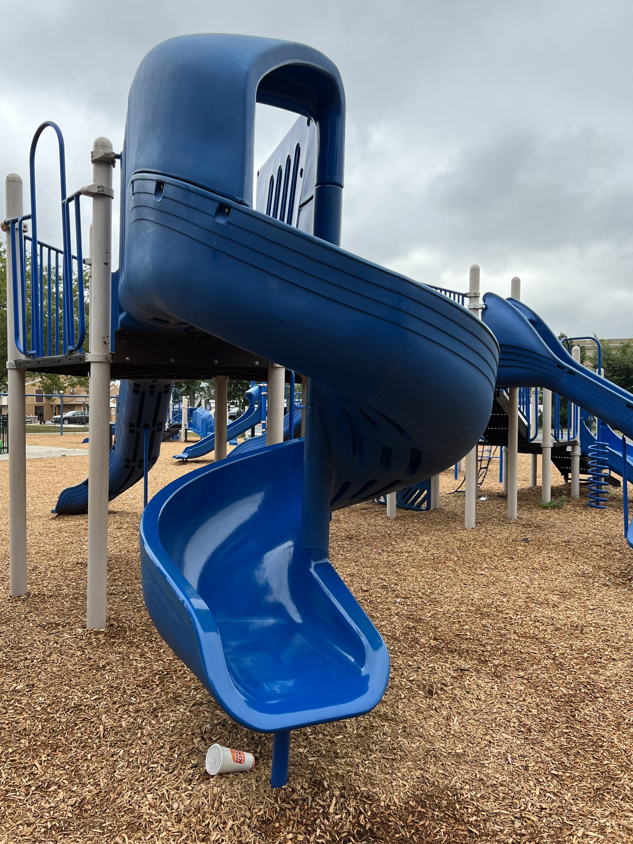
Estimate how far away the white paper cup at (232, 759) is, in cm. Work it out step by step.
Edges: (206, 753), (253, 767)
Real size: about 19.8 cm
Apparent size = sqrt((253 - 206)^2 + (767 - 753)^2) = 49 px
Focal length: about 580 px
Distance = focal length * real size / apparent size = 580 * 19.8 / 49 = 234.4 cm
